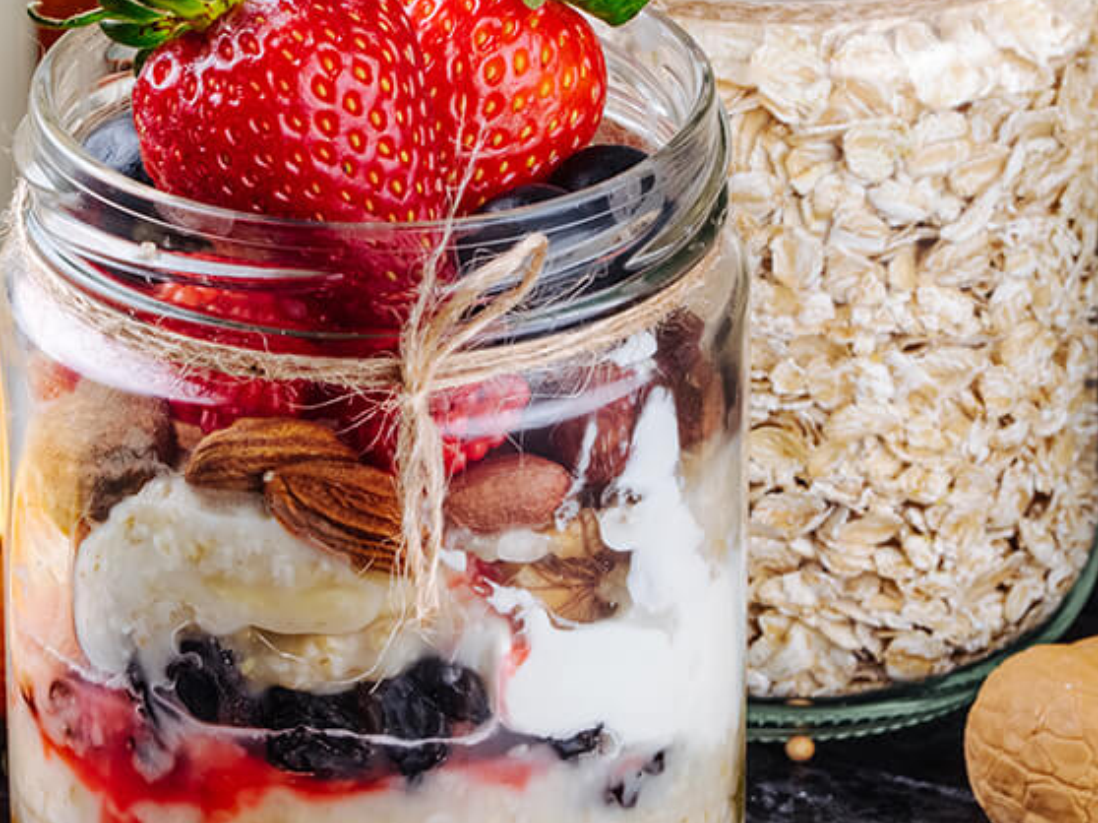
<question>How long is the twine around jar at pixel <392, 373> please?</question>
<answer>I'd guess 2.7in.</answer>
